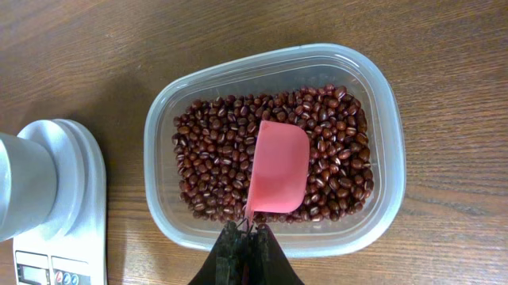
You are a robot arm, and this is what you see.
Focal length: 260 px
If the robot turns its camera a little to the left, does the white scale @ (60,248) move toward the middle of the view? Yes.
To keep the part of the white scale @ (60,248) in view, which half of the photo should you cover, the right or left? Right.
